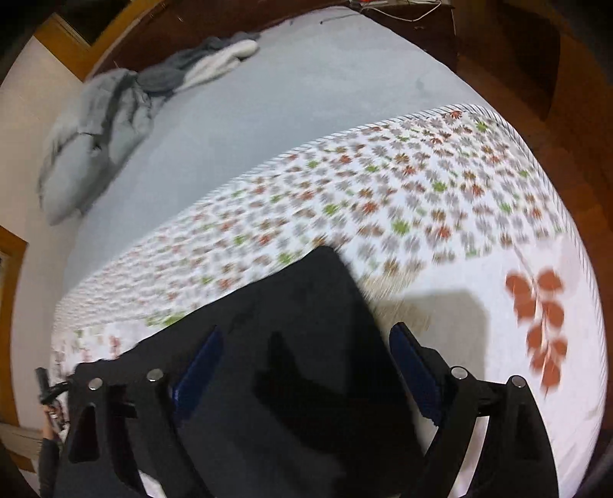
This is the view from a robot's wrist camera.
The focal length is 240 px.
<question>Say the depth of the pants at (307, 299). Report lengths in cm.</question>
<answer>18.9cm</answer>
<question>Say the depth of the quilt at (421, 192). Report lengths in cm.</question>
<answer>18.6cm</answer>
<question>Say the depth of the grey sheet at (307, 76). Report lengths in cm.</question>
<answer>36.4cm</answer>
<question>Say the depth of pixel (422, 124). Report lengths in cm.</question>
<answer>21.0cm</answer>
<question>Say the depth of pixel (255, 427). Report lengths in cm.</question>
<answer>16.2cm</answer>
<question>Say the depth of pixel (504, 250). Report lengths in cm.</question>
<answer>14.0cm</answer>
